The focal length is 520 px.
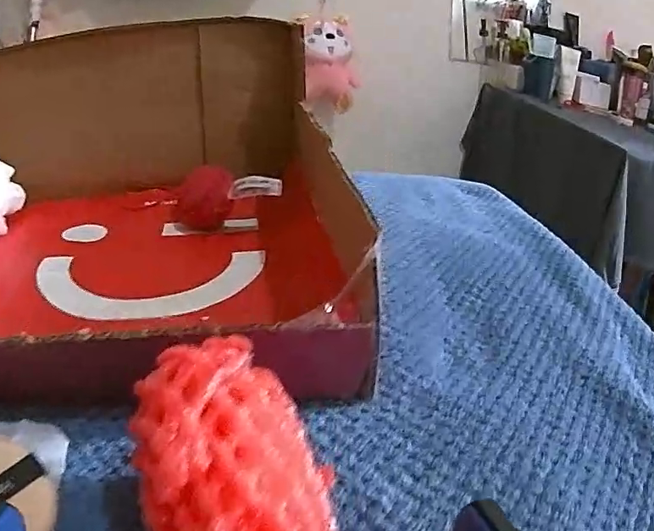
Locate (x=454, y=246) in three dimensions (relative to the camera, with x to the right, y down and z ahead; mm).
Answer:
(85, -15, 342)

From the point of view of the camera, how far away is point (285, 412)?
126 mm

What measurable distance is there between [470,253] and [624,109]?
3.867 ft

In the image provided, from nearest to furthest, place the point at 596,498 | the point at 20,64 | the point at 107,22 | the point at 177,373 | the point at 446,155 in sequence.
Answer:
the point at 177,373 < the point at 596,498 < the point at 20,64 < the point at 107,22 < the point at 446,155

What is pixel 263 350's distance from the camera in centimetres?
17.2

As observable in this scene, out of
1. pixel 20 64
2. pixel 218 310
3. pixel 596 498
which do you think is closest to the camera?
pixel 596 498

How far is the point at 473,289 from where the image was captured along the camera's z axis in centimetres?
29.2

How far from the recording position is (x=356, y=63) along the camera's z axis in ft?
4.18

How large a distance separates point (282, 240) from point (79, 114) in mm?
201

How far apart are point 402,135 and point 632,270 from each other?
0.73 m

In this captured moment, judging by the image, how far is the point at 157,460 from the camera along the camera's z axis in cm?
10.8

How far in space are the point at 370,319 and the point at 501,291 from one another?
0.14m

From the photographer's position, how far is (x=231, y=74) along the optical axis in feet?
1.22

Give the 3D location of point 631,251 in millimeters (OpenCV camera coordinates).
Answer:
(523, -45, 783)

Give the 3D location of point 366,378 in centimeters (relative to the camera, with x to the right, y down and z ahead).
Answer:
(1.5, 4.2, 19.3)

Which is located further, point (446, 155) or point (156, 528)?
point (446, 155)

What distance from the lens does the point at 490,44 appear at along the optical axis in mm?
1271

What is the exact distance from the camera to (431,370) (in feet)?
0.73

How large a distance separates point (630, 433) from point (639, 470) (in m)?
0.02

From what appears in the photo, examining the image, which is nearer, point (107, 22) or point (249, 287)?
point (249, 287)

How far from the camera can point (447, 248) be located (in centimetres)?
33.8

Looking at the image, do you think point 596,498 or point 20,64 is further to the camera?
point 20,64

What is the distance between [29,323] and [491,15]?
1.37m
